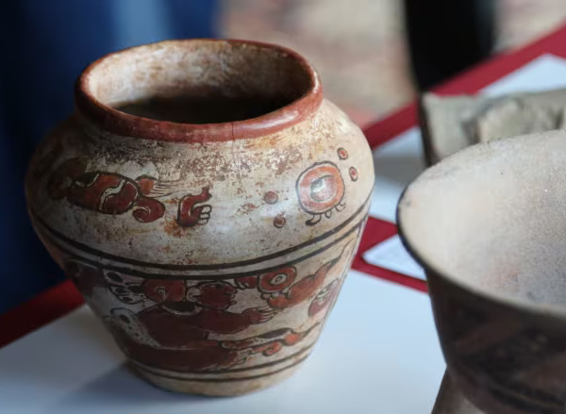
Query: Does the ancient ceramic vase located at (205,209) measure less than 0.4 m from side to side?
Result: Yes
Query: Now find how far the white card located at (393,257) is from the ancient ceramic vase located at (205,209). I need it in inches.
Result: 9 in
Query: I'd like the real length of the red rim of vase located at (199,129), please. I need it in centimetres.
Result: 12 cm
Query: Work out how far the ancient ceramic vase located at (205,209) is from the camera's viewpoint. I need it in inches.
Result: 29 in
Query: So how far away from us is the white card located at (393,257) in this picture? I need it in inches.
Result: 37 in
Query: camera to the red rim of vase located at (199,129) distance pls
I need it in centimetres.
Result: 73 cm
